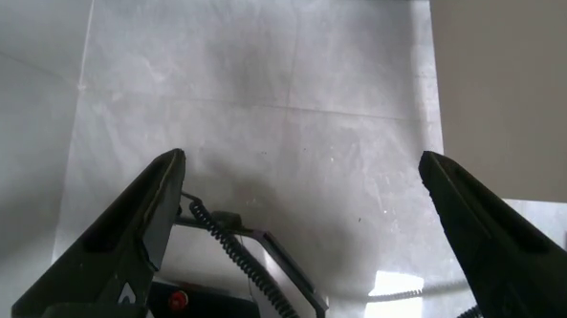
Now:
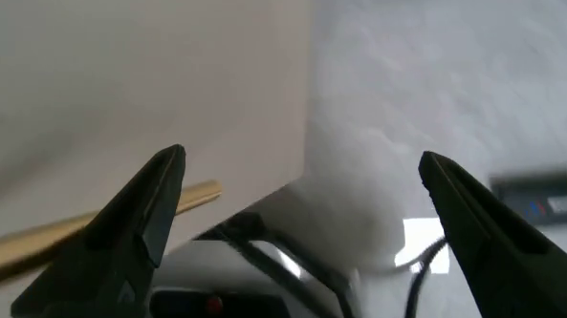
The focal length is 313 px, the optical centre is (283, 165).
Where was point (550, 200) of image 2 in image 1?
out of view
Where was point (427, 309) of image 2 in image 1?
out of view
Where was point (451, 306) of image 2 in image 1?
out of view
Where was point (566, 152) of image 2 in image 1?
out of view
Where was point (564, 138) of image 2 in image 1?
out of view
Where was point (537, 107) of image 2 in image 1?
out of view
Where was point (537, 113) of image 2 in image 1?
out of view
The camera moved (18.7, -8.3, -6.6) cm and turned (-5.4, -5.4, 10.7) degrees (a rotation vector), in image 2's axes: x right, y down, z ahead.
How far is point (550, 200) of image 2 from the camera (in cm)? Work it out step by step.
Match in image 1: out of view, so can't triangulate
Depth by eye ≈ 58.0 cm
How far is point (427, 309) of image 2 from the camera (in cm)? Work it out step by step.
Match in image 1: out of view, so can't triangulate
Depth by eye ≈ 67.3 cm
